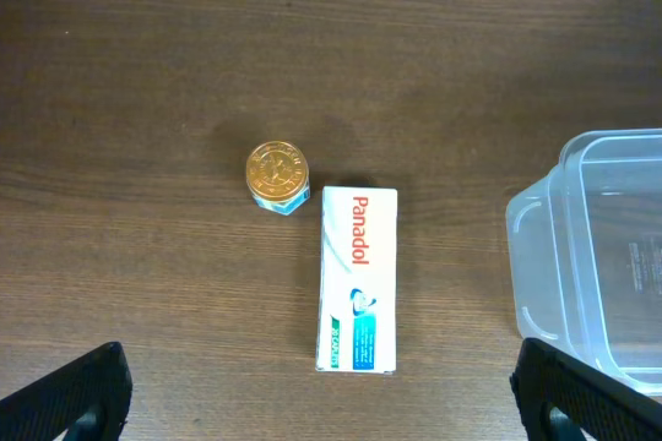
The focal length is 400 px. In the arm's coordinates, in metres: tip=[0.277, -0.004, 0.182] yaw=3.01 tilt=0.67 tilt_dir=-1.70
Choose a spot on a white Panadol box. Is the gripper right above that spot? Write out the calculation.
White Panadol box: at (356, 341)
Where the gripper would land: (324, 329)
Gap right in the picture ≈ 0.020 m
Gap up in the picture ≈ -0.006 m
Picture right, in the arm's axes = (cos(yaw), sin(yaw)) = (cos(3.01), sin(3.01)) = (-0.991, 0.131)
Picture up, in the arm's axes = (-sin(yaw), cos(yaw)) = (-0.131, -0.991)
Move = gap right * picture right + gap up * picture up = 0.020 * (-0.991, 0.131) + (-0.006) * (-0.131, -0.991) = (-0.019, 0.009) m
New position = tip + move = (0.277, -0.004) + (-0.019, 0.009) = (0.258, 0.005) m
Length of the move = sqrt((-0.019)^2 + 0.009^2) = 0.021 m
Lined up (within 0.02 m)? 0.021 >= 0.02, so no
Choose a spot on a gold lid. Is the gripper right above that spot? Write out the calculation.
Gold lid: at (277, 167)
Where the gripper would land: (324, 329)
Gap right in the picture ≈ -0.030 m
Gap up in the picture ≈ 0.100 m
Picture right, in the arm's axes = (cos(yaw), sin(yaw)) = (cos(3.01), sin(3.01)) = (-0.991, 0.131)
Picture up, in the arm's axes = (-sin(yaw), cos(yaw)) = (-0.131, -0.991)
Move = gap right * picture right + gap up * picture up = -0.030 * (-0.991, 0.131) + 0.100 * (-0.131, -0.991) = (0.017, -0.103) m
New position = tip + move = (0.277, -0.004) + (0.017, -0.103) = (0.294, -0.107) m
Length of the move = sqrt(0.017^2 + (-0.103)^2) = 0.104 m
Lined up (within 0.02 m)? 0.104 >= 0.02, so no
